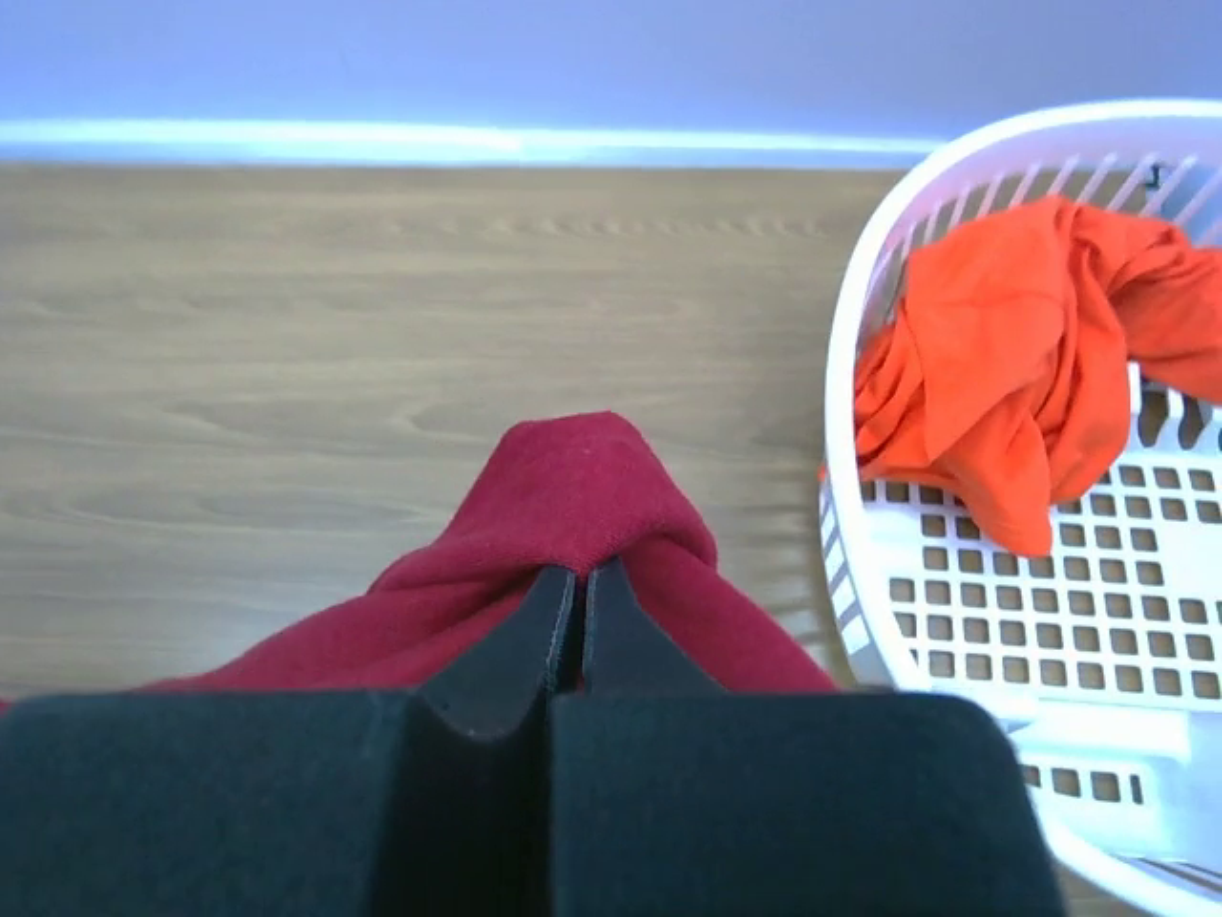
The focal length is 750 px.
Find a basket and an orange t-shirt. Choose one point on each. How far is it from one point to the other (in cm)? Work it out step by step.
Basket: pixel (955, 633), depth: about 45.5 cm
Orange t-shirt: pixel (1012, 383), depth: about 39.3 cm
Gap in the image plane: about 14.6 cm
Depth gap = 45.5 - 39.3 = 6.2 cm
Total distance = sqrt(gap in the image plane^2 + depth gap^2) = sqrt(14.6^2 + 6.2^2) = 15.9 cm
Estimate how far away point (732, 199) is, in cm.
58.8
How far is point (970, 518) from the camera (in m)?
0.48
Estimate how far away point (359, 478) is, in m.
0.51
